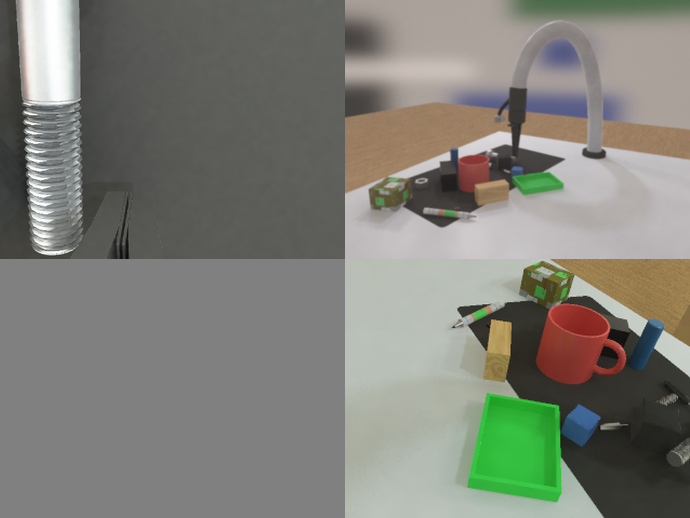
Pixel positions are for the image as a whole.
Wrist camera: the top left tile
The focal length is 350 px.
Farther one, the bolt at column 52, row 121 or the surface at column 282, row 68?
The surface at column 282, row 68 is further.
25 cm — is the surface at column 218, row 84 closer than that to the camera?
yes
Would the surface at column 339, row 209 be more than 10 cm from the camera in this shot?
yes
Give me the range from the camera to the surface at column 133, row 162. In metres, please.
I'd say 0.144 m.
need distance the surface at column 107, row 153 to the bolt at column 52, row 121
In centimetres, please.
Close to 3.6 cm.
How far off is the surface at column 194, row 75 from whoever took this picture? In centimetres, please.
That's 13.5 cm.
